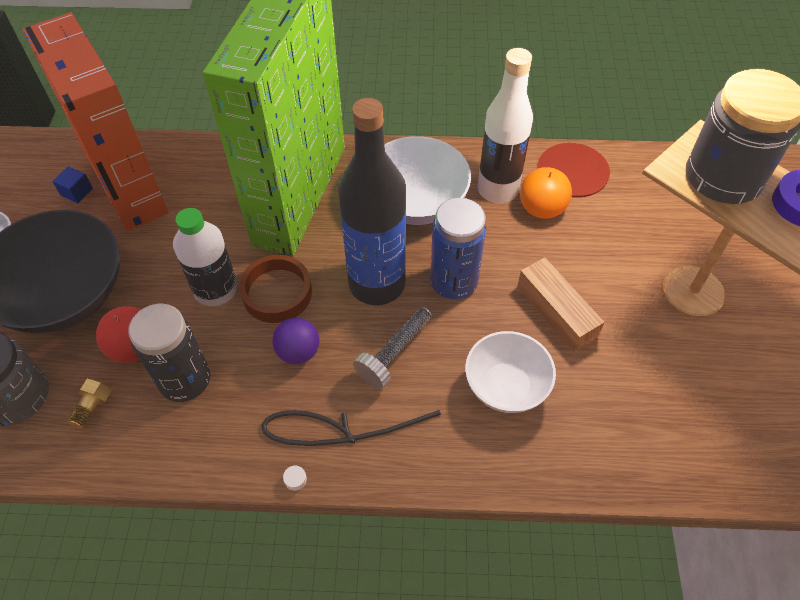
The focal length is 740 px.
estimated depth of the cube seen at (72,184):
103.9 cm.
the box seen at (97,118) camera depth:
87.7 cm.
depth to the bolt seen at (389,351):
89.2 cm.
distance from camera to point (54,283):
98.2 cm.
depth at the cap seen at (294,478):
82.8 cm.
farthest of point (420,193) and point (700,447):
Point (420,193).
